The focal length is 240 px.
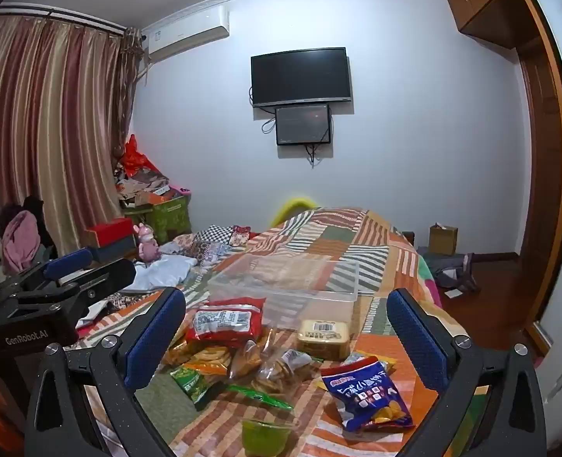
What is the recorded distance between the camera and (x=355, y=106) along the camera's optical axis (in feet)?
5.006

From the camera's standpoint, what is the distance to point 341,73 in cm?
141.4

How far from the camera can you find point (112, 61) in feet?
4.648

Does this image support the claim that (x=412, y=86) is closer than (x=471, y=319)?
No

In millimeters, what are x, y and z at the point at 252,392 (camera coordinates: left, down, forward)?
(32, 187, 227)

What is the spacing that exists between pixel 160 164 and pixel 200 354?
218.8 centimetres

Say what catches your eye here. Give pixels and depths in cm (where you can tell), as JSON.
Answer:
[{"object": "empty clear plastic bin", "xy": [287, 281]}, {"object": "blue chip bag", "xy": [365, 398], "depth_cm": 18.2}, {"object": "patchwork bed", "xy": [330, 234], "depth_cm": 80.9}]

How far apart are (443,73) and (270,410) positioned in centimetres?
215.6

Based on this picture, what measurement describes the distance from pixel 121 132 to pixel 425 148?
2633mm

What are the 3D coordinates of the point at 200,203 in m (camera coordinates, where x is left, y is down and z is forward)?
(0.710, -0.223, 2.039)

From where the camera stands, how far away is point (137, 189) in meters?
1.791

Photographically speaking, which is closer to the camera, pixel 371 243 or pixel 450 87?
pixel 371 243

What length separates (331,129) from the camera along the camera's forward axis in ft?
5.303

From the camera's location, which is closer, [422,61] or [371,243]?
[371,243]

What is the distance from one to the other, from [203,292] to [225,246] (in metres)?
0.759

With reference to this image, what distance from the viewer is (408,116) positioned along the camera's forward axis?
1.450 m

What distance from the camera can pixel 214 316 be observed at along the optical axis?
0.310 meters

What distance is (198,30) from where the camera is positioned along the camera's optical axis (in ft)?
4.686
